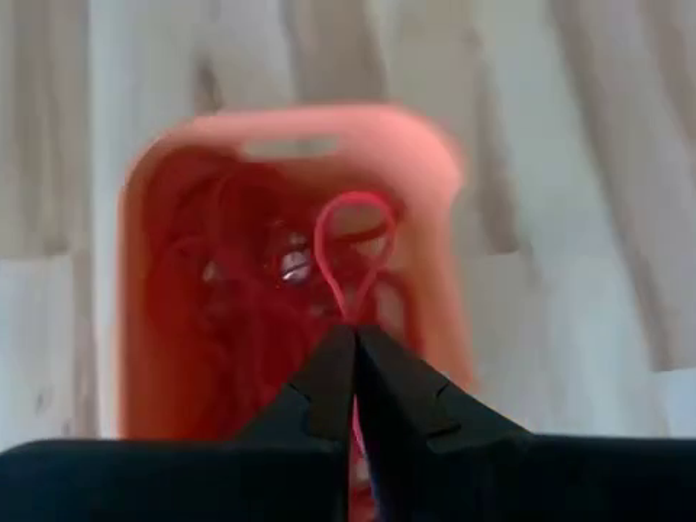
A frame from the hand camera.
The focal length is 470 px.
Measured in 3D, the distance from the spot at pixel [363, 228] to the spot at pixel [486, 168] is 6.5 cm.
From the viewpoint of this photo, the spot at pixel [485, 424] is 6.3 cm away.
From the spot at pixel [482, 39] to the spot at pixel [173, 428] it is 21.6 cm.
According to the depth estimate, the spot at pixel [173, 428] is 14.4 cm from the camera.
